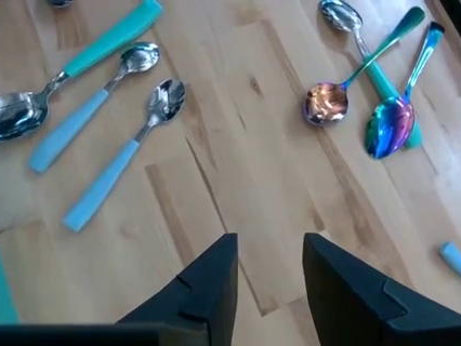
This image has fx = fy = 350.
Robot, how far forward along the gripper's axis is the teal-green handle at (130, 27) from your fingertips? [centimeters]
Roughly 25.9 centimeters.
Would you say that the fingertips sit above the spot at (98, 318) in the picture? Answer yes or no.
Yes.
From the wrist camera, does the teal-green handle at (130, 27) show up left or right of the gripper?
Left, judging by the image.
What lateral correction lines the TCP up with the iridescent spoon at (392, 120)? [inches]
5.3 inches to the right, roughly.
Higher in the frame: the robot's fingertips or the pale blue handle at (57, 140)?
In the frame, the pale blue handle at (57, 140) appears higher than the robot's fingertips.
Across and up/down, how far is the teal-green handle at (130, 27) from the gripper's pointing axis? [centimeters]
It's 11.7 centimeters to the left and 8.5 centimeters up.
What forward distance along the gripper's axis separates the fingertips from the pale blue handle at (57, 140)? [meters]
0.187 meters more.
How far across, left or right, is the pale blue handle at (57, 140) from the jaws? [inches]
About 6.5 inches to the left, I think.
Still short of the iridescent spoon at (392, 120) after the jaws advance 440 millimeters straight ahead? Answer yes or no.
No.
